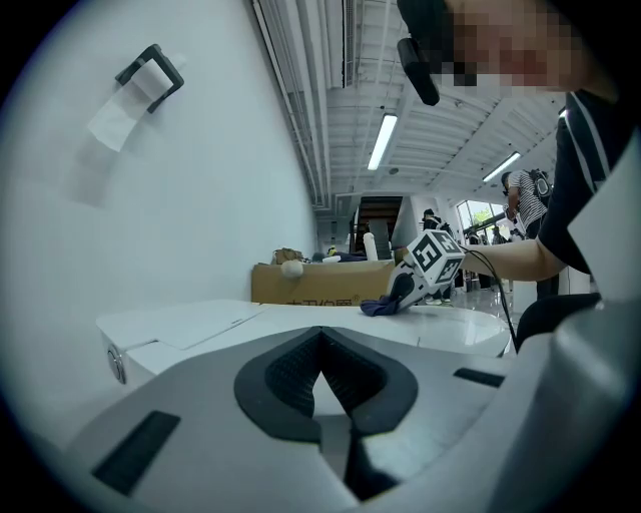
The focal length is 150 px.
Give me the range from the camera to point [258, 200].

0.97 metres

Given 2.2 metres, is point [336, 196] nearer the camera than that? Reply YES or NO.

NO

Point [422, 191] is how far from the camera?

3.34 metres

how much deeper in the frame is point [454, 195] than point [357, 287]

2.47 metres

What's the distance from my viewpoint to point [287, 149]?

1.66 metres

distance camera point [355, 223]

3.85 metres

